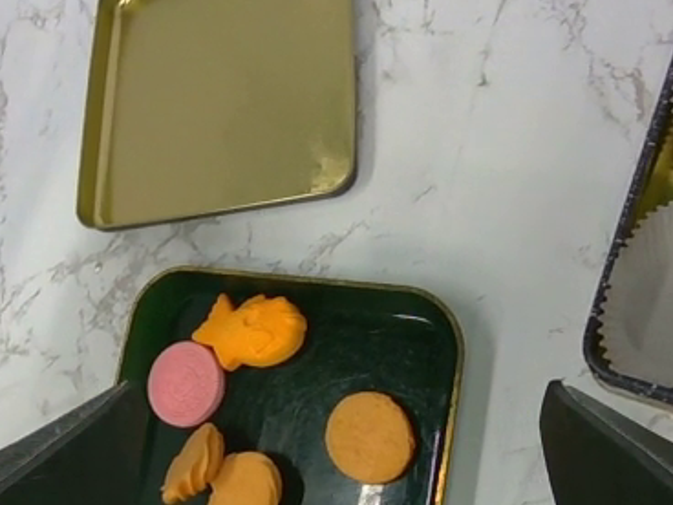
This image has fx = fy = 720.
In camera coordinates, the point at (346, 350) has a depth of 34.9 cm.
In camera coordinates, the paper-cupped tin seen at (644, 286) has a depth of 28.2 cm.
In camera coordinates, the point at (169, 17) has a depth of 46.4 cm.
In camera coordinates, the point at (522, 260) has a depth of 33.3 cm.
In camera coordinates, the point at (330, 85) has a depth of 40.1 cm.
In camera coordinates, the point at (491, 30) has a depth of 37.5 cm.
